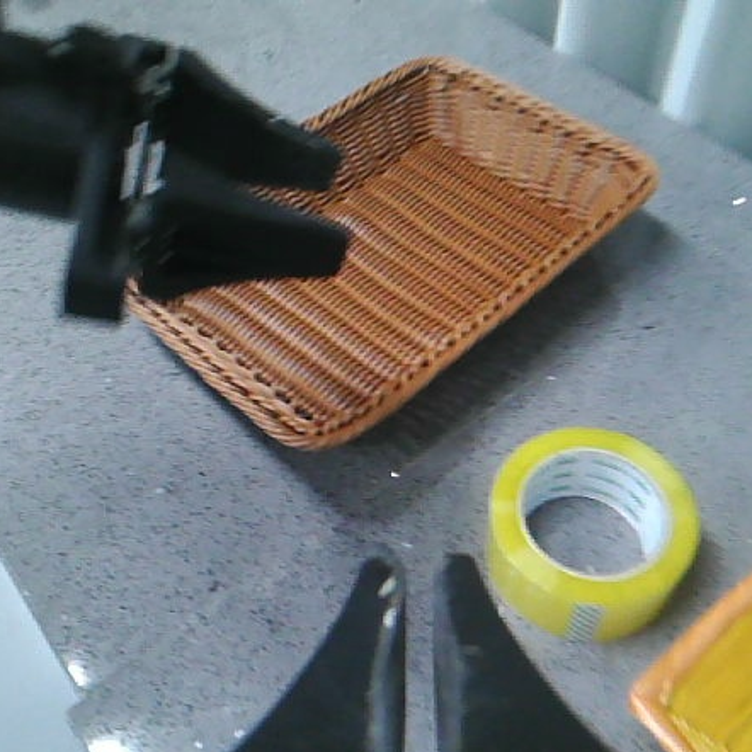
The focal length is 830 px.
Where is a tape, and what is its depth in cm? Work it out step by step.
Location: (603, 467)
Edge pixels: (593, 429), (593, 638)
Apparent size = 638 - 429 = 209 px
Actual size ~ 11.6 cm
Distance = focal length * actual size / apparent size = 830 * 11.6 / 209 = 46.1 cm
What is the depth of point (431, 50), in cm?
82.2
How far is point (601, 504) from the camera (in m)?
0.508
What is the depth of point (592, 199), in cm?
62.5
